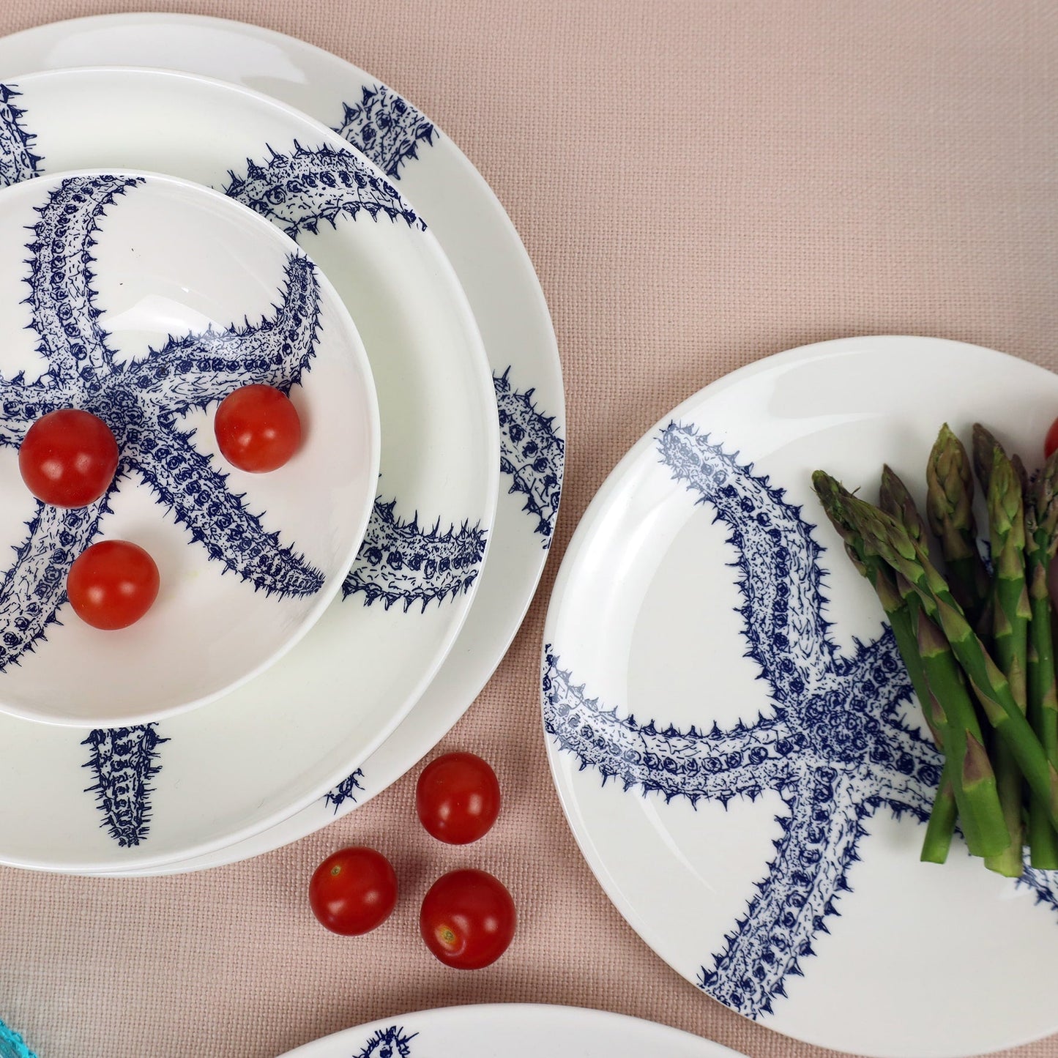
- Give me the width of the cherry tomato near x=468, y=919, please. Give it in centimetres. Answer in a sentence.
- For the cherry tomato near x=468, y=919, the width is 2.7 cm.
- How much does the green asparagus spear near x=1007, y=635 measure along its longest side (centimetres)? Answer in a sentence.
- Along its longest axis, the green asparagus spear near x=1007, y=635 measures 11.6 cm.
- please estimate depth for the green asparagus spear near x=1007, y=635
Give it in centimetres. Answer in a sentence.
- In this image, the depth of the green asparagus spear near x=1007, y=635 is roughly 31.8 cm.
